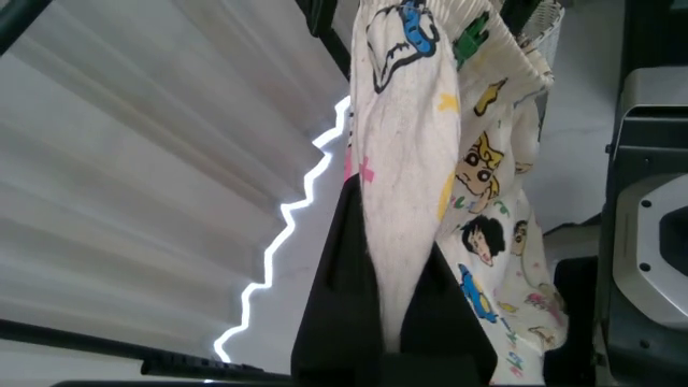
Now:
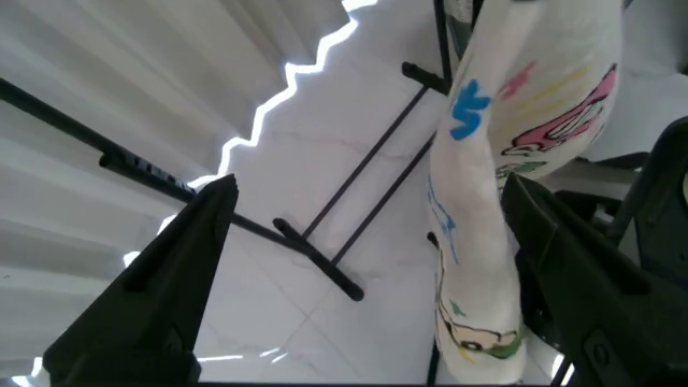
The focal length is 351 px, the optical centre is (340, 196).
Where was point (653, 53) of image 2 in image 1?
[587, 108]
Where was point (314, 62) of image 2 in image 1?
[304, 197]
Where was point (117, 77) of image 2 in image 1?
[136, 267]
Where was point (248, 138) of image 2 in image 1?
[263, 281]
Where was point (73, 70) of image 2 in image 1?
[98, 274]
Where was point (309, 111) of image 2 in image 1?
[311, 241]
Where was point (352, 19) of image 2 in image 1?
[325, 153]
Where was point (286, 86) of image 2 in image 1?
[285, 224]
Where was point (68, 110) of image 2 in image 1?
[97, 310]
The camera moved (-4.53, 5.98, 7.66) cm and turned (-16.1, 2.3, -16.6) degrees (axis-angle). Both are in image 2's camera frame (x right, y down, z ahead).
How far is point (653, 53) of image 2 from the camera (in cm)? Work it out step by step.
Same point in image 1: (587, 108)
Lens distortion: small
Without the rotation = (587, 108) rotated by (16.1, -2.3, 16.6) degrees = (616, 79)
Parallax in x = 616 - 653 = -37 px
Pixels from centre = 616 - 340 = 276 px
Depth = (focal length * move right - pixels from centre * move ahead) / parallax = (351 * (-4.53) - 276 * 7.66) / (-37) = (-1590.03 - 2114.16) / (-37) = -3704.19 / (-37) = 100.1 cm
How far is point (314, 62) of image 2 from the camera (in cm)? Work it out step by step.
Same point in image 1: (304, 197)
Lens distortion: small
Without the rotation = (304, 197) rotated by (16.1, -2.3, 16.6) degrees = (304, 84)
Parallax in y = 84 - 62 = 22 px
Pixels from centre = 84 - 196 = -112 px
Depth = (focal length * move down - pixels from centre * move ahead) / parallax = (351 * 5.98 - (-112) * 7.66) / 22 = (2098.98 - (-857.92)) / 22 = 2956.9 / 22 = 134.4 cm
